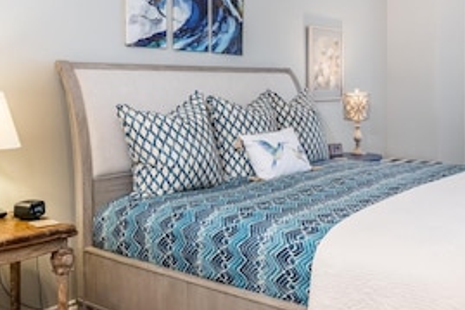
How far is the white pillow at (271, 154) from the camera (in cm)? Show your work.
Edge pixels: (247, 159), (302, 146)
Real span ~ 32.2 cm
Span in pixels = sqrt((302 - 247)**2 + (159 - 146)**2) = 57 px
Focal length ~ 590 px
Depth = focal length * real span / span in pixels = 590 * 32.2 / 57 = 333.3 cm
